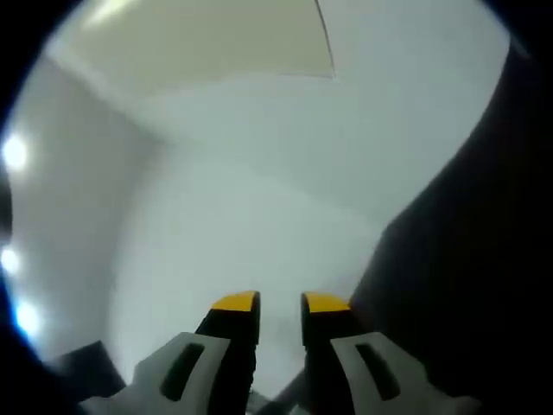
distance the surface at [215, 216] to the wall near [259, 200] (cm)	23.0
camera depth of the wall near [259, 200] (cm)	74.2
straight-line distance the surface at [314, 268] to the surface at [155, 270] (cm)	92.2
the surface at [298, 207] vs the surface at [215, 216] farther	surface at [215, 216]
lens-to-surface at [187, 287] distance (cm)	76.6
depth to the surface at [314, 268] (cm)	60.2
distance camera to the surface at [242, 218] (cm)	74.9
the surface at [191, 282] depth estimate (cm)	76.3
